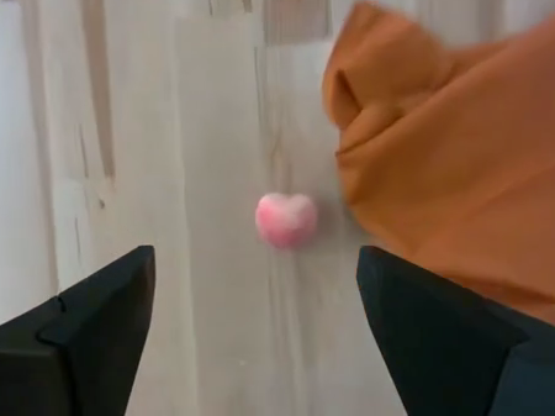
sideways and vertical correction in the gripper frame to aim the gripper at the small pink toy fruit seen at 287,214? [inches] 0.8 in to the right, 0.9 in down.
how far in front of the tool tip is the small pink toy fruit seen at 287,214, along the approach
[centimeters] About 9.3 cm.
